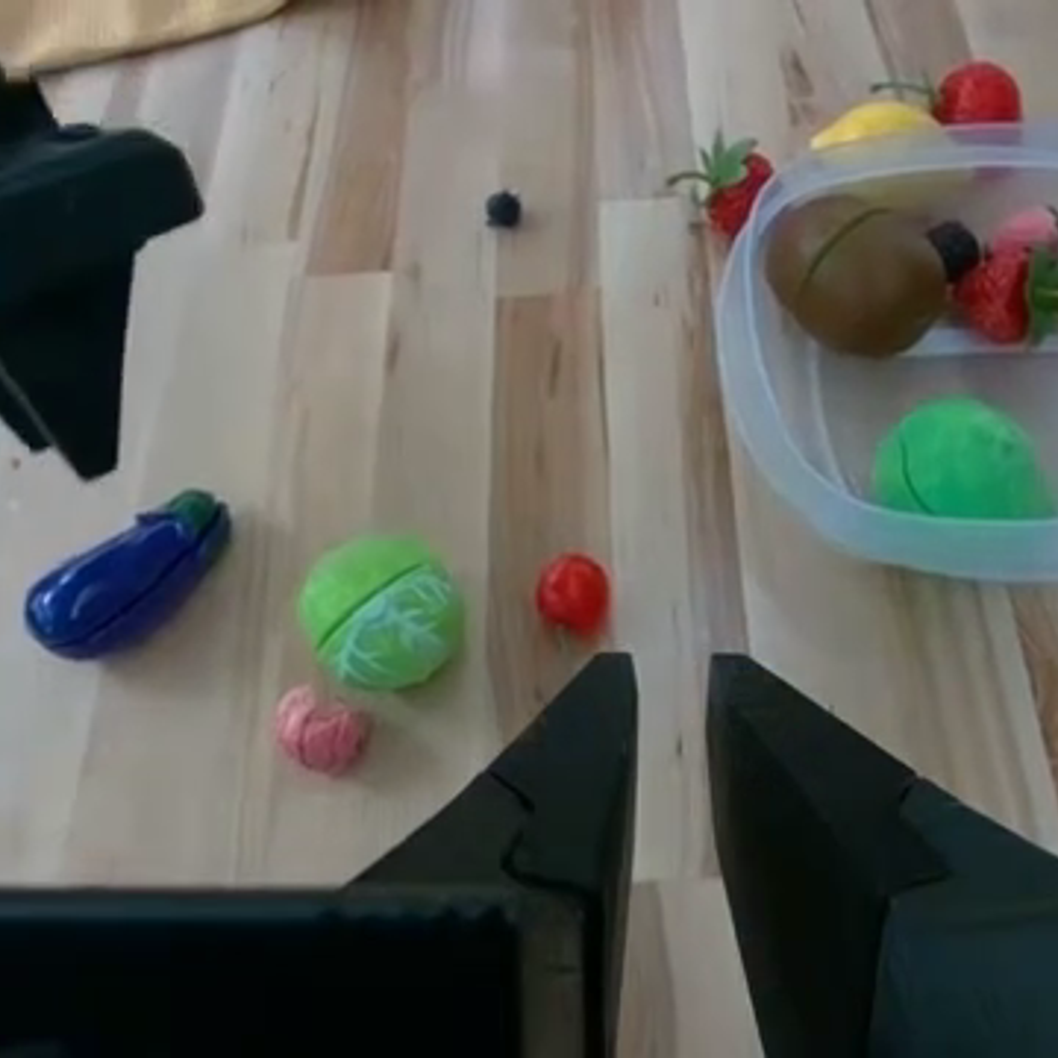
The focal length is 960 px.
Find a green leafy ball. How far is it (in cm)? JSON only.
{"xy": [380, 601], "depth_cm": 29.2}
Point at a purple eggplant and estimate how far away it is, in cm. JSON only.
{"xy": [113, 592], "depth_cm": 31.3}
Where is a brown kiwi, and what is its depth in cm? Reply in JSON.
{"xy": [850, 260], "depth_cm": 33.8}
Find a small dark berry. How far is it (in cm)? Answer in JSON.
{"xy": [950, 236], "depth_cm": 35.1}
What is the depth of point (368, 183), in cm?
41.9
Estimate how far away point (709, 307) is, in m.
0.375
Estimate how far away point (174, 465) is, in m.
0.360
